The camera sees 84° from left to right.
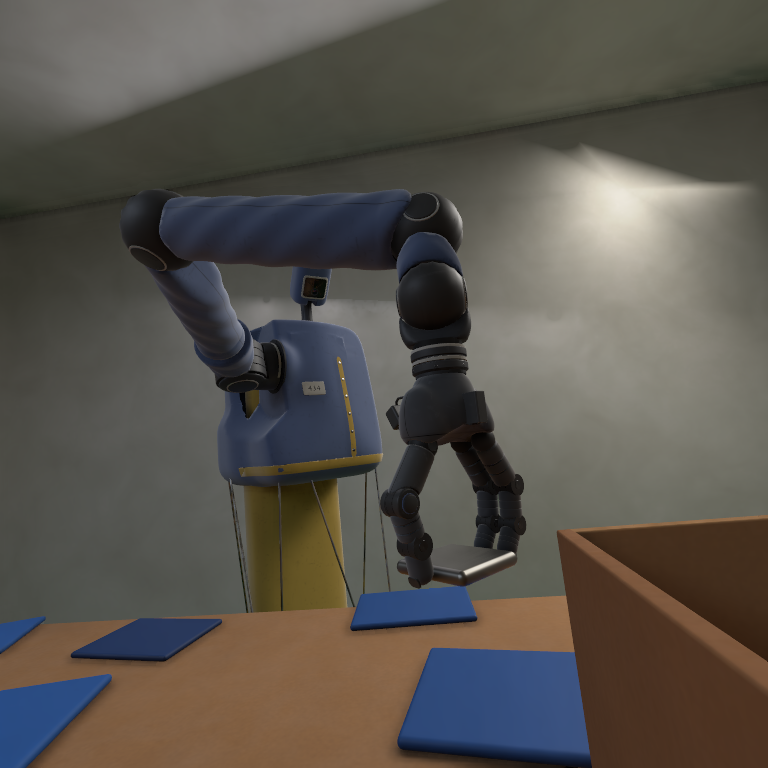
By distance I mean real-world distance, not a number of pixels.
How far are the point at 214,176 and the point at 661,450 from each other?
312.4 centimetres

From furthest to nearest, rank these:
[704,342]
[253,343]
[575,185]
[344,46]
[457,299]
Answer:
[575,185], [704,342], [344,46], [253,343], [457,299]

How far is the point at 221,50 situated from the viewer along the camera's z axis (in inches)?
75.82

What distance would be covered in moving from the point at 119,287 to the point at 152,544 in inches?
65.08

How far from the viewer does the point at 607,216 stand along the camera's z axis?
2435mm

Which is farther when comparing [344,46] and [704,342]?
[704,342]

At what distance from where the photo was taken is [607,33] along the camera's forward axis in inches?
79.90

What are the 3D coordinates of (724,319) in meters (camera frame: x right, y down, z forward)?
(1.828, -0.346, 2.279)

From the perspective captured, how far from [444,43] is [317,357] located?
1.756 meters

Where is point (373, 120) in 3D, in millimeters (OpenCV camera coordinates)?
(-60, -1506, 2426)

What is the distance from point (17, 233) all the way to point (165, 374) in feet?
5.140

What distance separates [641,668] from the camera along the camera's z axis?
0.229 m

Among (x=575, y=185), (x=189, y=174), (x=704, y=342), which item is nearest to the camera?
(x=704, y=342)

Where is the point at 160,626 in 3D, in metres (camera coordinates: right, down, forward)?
(-0.430, 0.466, 0.816)

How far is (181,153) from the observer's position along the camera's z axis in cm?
253.5

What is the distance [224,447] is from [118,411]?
180.5cm

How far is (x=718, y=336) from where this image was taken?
7.454 ft

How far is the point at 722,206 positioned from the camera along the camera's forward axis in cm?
235.9

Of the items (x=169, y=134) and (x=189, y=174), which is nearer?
(x=169, y=134)

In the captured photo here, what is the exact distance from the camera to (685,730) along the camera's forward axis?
0.189 metres

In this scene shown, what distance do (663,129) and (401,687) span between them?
122.51 inches

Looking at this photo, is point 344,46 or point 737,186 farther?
point 737,186

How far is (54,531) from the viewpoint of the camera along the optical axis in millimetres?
2624
